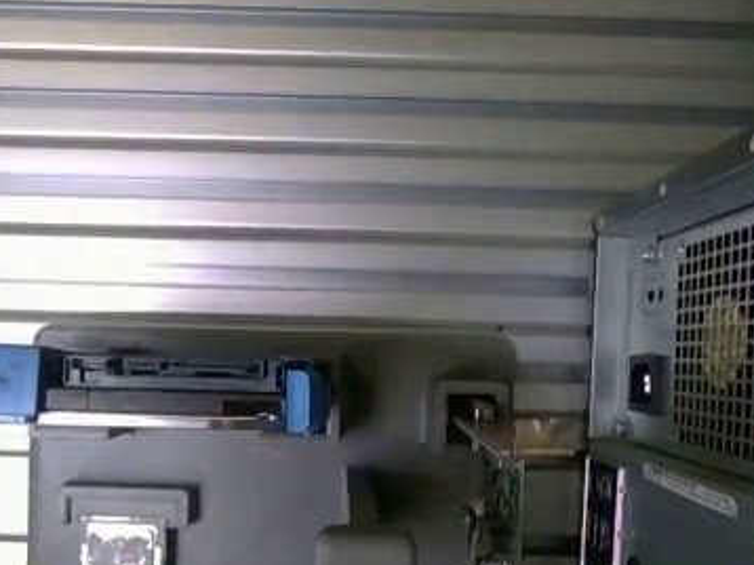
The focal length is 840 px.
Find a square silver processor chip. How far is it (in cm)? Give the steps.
Position in the image: (121, 549)
Endpoints: (81, 558), (163, 558)
Span in the image = 163 - 81 = 82 px
Real span ~ 3.6 cm
Distance = focal length * real span / span in the image = 840 * 3.6 / 82 = 36.9 cm
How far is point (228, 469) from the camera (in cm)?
37.1
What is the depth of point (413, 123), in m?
0.377
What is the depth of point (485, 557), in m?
0.313
